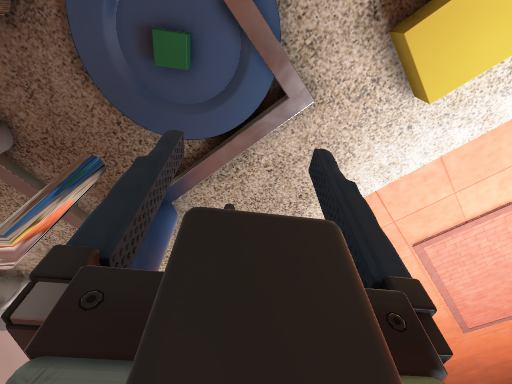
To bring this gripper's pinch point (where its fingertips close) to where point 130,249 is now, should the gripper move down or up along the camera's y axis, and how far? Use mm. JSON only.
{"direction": "down", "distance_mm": 46}

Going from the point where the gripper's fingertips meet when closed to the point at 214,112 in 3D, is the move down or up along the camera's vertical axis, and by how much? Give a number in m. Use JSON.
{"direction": "up", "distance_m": 0.099}

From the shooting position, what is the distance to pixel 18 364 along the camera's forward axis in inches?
49.56

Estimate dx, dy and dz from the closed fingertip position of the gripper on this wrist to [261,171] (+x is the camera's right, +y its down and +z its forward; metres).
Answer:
(0.015, -0.013, 0.321)

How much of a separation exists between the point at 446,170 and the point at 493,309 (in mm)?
1746

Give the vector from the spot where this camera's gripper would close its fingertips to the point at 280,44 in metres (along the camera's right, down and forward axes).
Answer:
(0.038, -0.174, 0.188)

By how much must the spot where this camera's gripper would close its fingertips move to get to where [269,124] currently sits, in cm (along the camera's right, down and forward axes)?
(2.6, -8.1, 24.7)

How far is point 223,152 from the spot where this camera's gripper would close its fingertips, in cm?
28.2

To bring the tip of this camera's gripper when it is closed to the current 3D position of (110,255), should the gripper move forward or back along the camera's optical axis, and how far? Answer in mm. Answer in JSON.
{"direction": "back", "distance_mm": 89}

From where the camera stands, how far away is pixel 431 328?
0.072 metres

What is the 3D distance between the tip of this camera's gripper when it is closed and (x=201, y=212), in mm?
122

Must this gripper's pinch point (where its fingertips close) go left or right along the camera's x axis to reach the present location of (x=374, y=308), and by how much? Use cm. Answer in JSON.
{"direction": "right", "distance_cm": 3.3}

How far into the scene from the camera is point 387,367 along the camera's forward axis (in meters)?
0.031

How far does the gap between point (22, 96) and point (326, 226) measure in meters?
0.546

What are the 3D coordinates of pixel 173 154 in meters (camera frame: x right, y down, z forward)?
(-0.044, -0.020, 0.139)

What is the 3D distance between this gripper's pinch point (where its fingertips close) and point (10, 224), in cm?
20.4

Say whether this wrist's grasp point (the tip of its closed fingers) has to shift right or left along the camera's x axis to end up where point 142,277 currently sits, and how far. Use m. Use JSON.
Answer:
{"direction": "left", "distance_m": 0.022}

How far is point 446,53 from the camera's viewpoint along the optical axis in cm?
33.8

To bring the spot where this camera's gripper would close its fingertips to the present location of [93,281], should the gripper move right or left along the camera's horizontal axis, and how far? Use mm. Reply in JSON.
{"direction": "left", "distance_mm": 32}

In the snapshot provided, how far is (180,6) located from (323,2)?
0.188m
